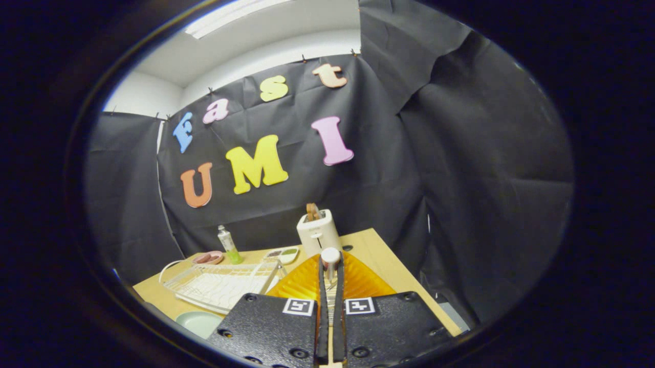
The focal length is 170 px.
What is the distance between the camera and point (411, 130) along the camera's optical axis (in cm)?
79.1

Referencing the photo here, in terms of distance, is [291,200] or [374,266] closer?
[374,266]

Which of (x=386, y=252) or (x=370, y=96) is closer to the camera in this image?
(x=386, y=252)

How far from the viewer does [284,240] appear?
0.836 m

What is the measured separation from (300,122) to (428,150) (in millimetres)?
738

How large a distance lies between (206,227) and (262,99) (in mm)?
1049

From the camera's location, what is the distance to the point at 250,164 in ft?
2.856

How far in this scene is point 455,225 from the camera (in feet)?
1.874

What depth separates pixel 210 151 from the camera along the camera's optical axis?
838mm

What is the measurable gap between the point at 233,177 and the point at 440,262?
1353 millimetres

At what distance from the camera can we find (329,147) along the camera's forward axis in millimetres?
882

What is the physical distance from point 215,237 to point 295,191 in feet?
2.162

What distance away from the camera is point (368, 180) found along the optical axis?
0.884 meters

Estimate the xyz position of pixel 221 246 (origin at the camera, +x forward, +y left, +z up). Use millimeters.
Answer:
(816, 714, -430)

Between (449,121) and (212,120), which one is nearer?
(449,121)

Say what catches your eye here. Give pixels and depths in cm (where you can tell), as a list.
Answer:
- wooden counter [389,266]: 36.3 cm
- white wire dish rack [220,285]
- white-tipped spoon handle [330,257]: 11.4 cm
- orange ribbed basket [358,281]: 9.1 cm

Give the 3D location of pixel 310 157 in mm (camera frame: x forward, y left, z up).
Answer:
(884, 117, 193)

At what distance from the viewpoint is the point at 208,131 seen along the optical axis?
2.736ft
